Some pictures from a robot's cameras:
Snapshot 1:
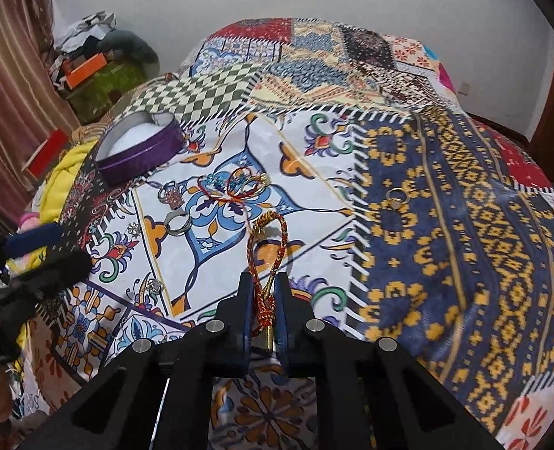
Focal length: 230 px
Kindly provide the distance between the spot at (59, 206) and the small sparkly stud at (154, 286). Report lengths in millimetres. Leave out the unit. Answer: 377
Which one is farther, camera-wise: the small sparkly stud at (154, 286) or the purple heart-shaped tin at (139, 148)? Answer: purple heart-shaped tin
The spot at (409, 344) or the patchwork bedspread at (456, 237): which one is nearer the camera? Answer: spot at (409, 344)
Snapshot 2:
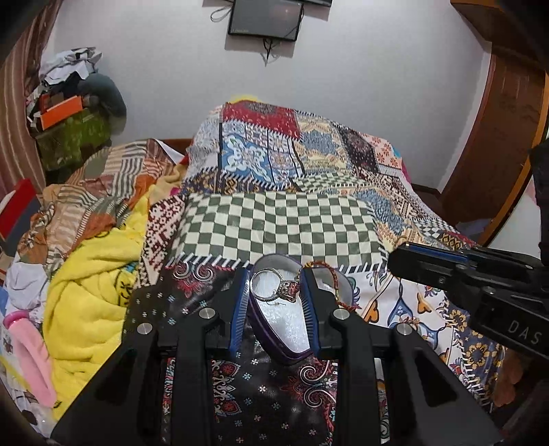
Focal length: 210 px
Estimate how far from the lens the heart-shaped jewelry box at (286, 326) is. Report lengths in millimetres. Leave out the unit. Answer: 157
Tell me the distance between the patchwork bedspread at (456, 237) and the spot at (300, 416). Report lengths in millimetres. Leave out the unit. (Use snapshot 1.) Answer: 134
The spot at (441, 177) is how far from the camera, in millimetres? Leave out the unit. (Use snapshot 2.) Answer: 1770
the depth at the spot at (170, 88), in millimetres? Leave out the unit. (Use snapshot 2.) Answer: 1020
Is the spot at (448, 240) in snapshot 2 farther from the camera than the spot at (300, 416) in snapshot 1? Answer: Yes.
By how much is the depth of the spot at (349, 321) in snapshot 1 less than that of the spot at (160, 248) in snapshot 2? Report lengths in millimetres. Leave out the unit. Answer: 122
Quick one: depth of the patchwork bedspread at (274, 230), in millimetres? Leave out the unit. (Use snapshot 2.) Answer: 253
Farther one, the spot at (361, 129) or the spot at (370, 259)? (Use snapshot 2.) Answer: spot at (361, 129)
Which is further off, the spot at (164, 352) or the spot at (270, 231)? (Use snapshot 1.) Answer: spot at (270, 231)
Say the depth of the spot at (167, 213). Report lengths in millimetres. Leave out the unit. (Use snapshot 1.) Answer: 170
